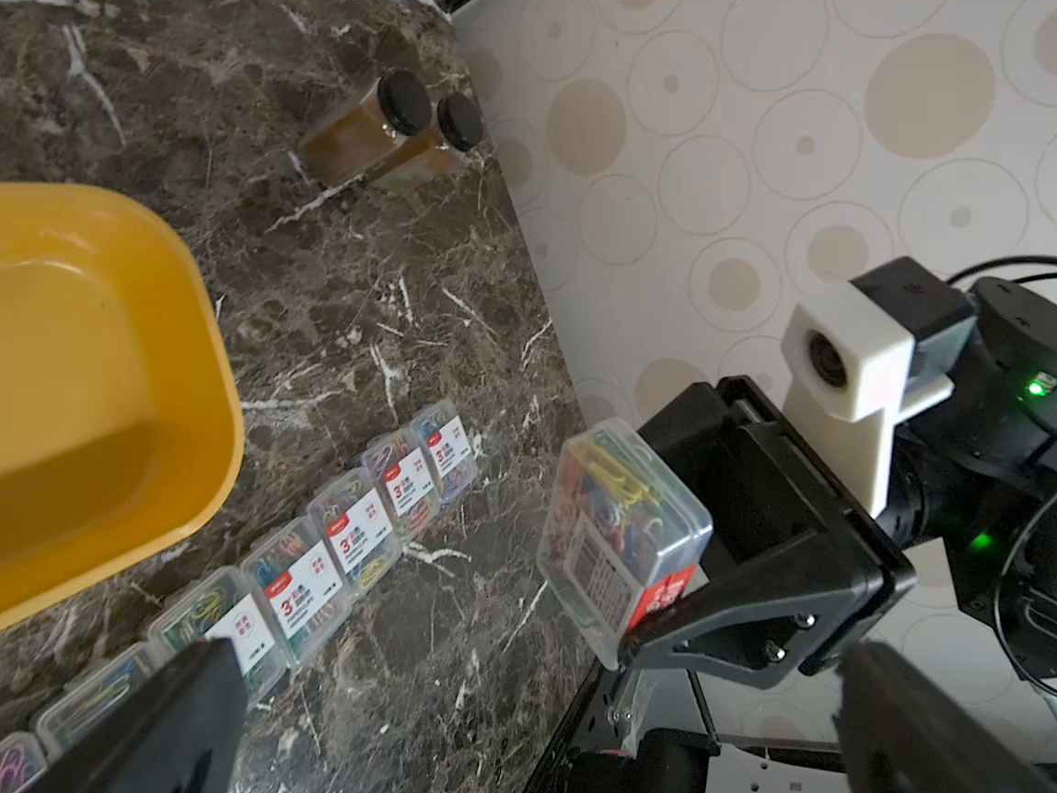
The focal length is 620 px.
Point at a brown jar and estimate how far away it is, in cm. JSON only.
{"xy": [388, 110], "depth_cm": 44.2}
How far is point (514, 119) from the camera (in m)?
0.79
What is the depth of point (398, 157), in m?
0.52
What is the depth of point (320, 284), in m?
0.48
